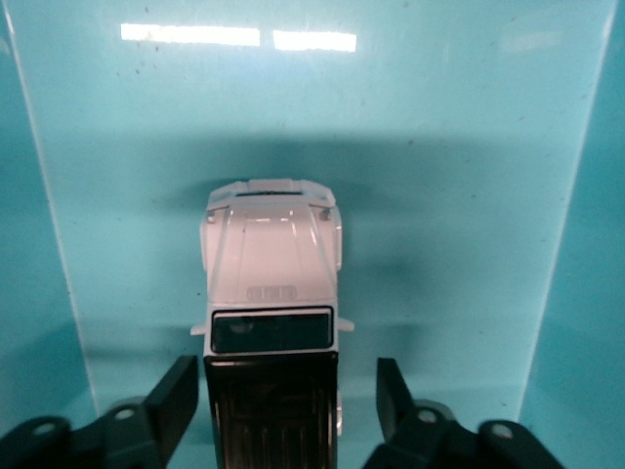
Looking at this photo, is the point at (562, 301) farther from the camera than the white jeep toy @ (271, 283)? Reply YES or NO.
YES.
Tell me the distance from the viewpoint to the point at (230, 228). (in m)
0.121 m.
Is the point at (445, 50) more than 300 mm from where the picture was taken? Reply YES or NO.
NO.
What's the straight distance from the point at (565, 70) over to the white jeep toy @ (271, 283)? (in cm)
13.7 cm.
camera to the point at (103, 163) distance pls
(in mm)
146 mm.
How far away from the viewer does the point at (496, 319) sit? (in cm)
18.0 cm.
